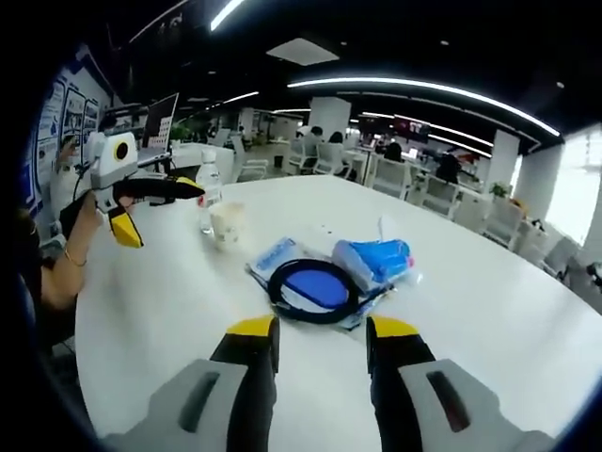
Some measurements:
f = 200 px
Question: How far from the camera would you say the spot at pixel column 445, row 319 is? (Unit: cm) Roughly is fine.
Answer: About 27 centimetres

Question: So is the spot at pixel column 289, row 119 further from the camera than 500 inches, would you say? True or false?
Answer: False

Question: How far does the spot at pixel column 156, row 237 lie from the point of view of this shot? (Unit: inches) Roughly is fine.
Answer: About 14 inches

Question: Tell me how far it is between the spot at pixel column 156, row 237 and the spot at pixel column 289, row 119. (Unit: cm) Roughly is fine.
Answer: About 562 centimetres

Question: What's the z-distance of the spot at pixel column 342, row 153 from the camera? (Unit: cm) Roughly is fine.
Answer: About 368 centimetres

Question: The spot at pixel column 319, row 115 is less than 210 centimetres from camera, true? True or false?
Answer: False

